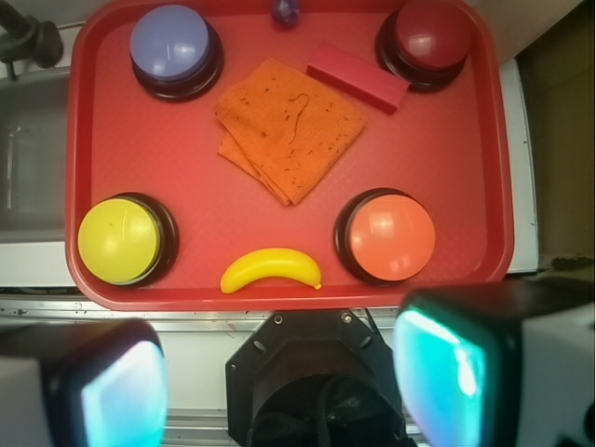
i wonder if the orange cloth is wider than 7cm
Yes.
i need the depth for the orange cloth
About 27.0cm.
